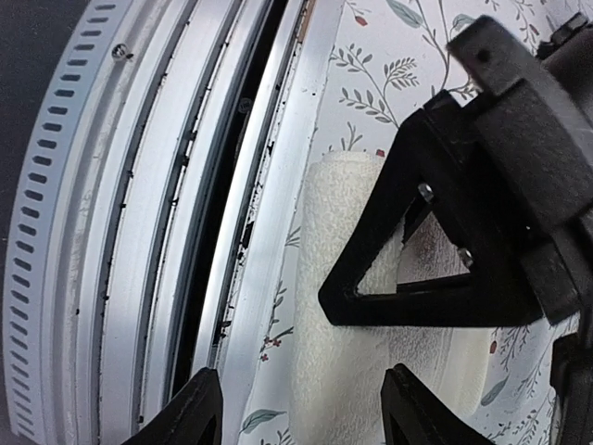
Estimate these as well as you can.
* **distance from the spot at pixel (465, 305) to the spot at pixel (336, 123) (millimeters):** 115
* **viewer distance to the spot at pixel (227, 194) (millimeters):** 160
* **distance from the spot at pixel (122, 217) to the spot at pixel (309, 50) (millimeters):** 138
